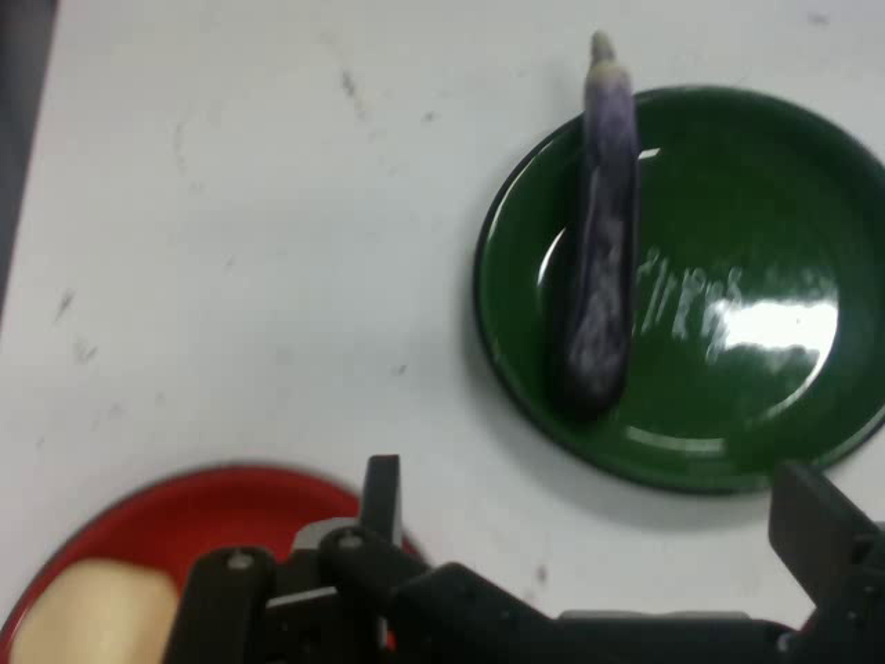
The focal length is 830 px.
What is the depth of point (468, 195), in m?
0.494
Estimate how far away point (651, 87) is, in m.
0.499
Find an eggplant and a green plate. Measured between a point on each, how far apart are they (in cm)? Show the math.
Eggplant: pixel (591, 349), depth ≈ 40.1 cm
Green plate: pixel (757, 363), depth ≈ 42.8 cm
Offset in the image plane ≈ 8.9 cm
Depth offset = 42.8 − 40.1 = 2.7 cm
Total distance = √(offset in the image plane² + depth offset²) = √(8.9² + 2.7²) = 9.3 cm
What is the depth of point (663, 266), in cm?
45.4
